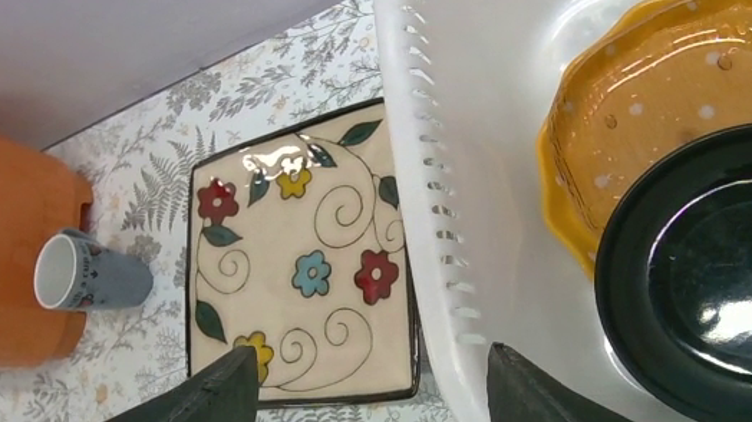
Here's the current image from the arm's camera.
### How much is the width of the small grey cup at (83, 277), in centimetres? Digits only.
6.4

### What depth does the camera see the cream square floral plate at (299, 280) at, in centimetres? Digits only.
42.4

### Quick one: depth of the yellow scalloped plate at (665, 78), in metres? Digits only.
0.331

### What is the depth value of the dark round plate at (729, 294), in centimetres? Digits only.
28.0

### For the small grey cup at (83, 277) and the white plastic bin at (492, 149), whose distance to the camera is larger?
small grey cup

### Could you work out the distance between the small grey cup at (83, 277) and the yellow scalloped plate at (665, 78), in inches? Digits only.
18.8

